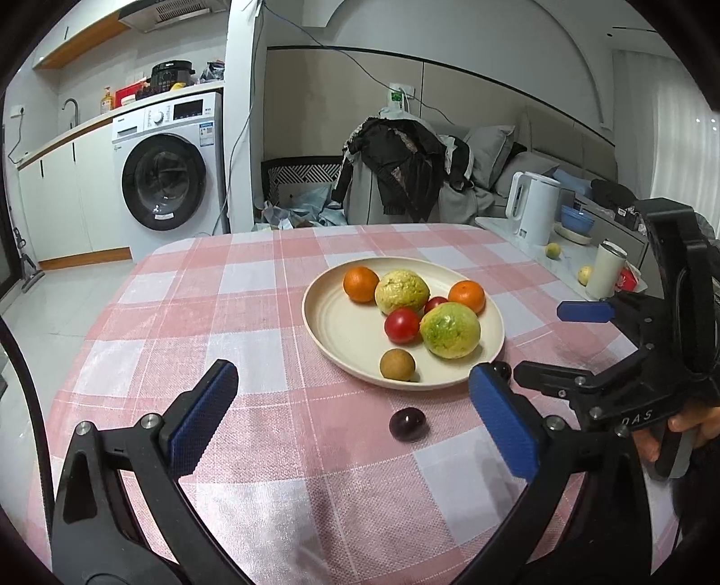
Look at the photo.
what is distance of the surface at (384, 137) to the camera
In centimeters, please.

103.7 centimetres.

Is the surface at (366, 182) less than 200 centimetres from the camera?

Yes.

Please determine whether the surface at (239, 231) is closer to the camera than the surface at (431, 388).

No.

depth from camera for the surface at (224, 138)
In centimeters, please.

109.7 centimetres.

